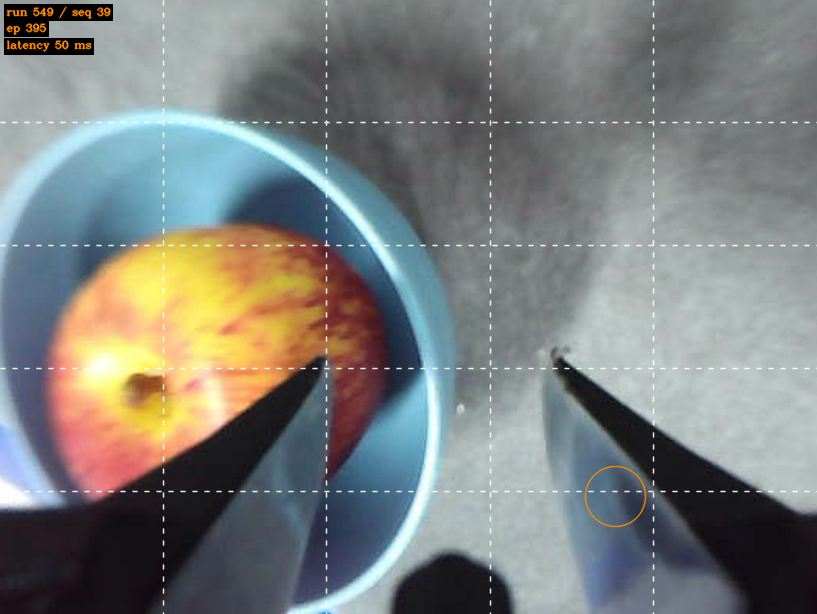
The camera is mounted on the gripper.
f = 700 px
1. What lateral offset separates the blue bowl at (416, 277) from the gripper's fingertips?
The sideways correction needed to align the end effector with the blue bowl at (416, 277) is 0.5 cm left.
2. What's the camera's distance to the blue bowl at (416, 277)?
Relative to the camera, the blue bowl at (416, 277) sits at a depth of 15.1 cm.
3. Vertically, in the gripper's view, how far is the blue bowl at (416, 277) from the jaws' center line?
In gripper coordinates, the vertical delta from the gripper's pointing axis to the blue bowl at (416, 277) is 1.0 cm up.
